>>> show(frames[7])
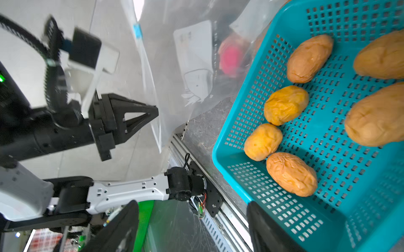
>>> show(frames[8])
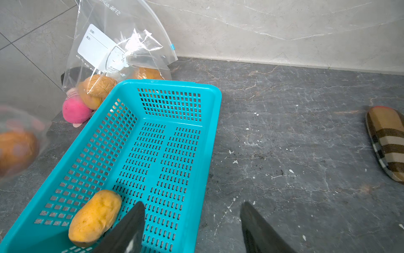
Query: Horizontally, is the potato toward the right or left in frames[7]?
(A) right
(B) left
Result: A
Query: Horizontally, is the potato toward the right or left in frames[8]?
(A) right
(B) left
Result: B
